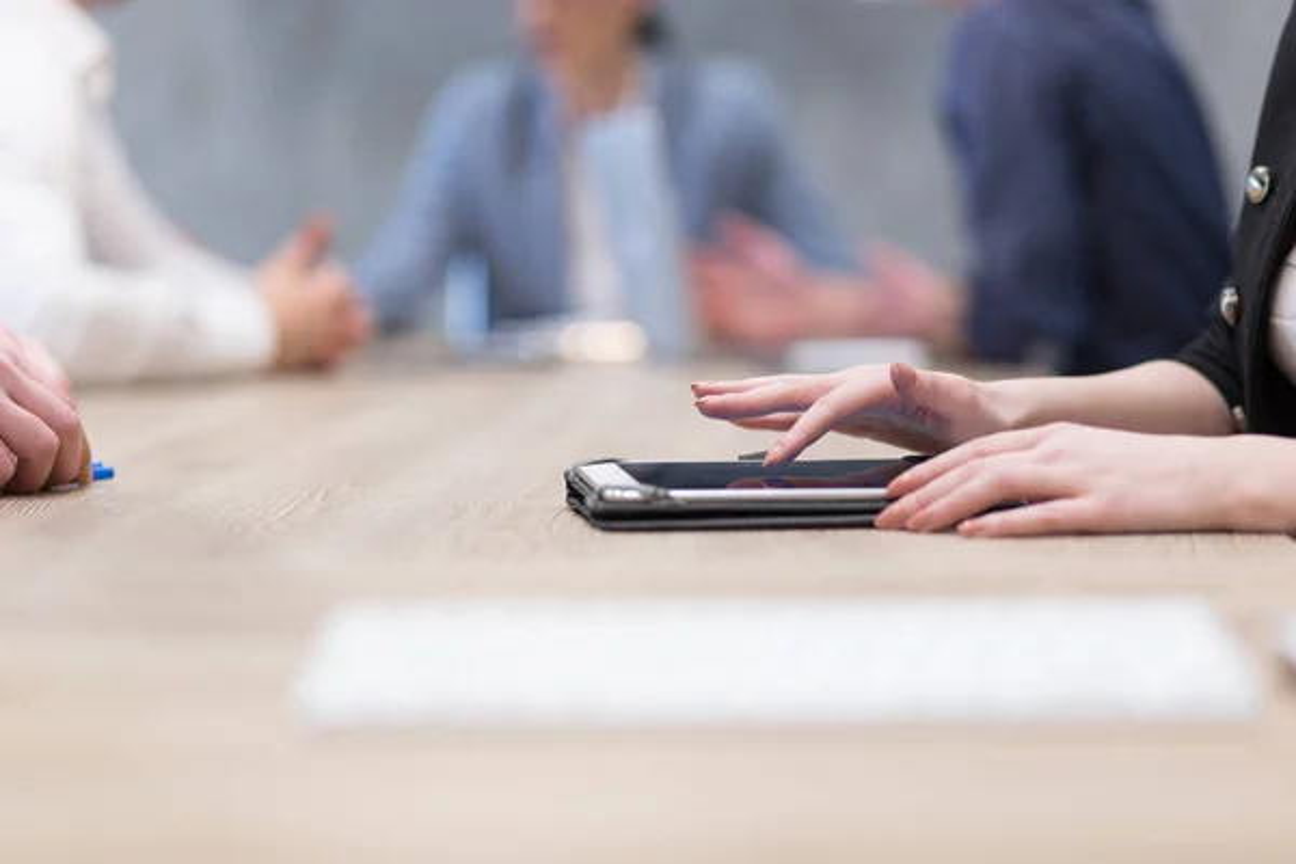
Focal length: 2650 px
Comparing how far the blue jacket at [521, 186] and the tablet computer at [731, 493] are from the camera, the nearer is the tablet computer.
